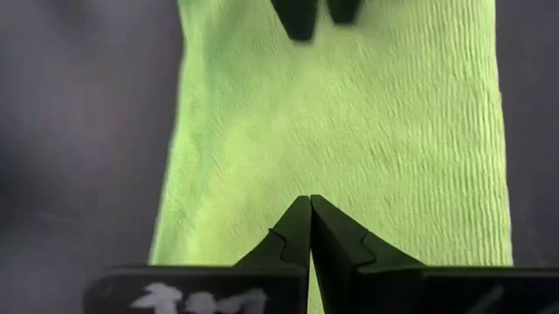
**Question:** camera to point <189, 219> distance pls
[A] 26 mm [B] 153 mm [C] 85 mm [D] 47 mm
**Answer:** B

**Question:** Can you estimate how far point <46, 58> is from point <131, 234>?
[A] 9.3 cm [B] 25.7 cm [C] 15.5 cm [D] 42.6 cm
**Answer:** C

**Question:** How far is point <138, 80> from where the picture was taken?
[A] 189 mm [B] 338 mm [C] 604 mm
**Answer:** A

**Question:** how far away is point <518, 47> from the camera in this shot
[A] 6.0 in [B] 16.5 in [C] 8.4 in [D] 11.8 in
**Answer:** A

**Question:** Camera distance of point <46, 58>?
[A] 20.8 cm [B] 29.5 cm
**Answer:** A

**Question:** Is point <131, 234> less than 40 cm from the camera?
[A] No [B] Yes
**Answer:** B

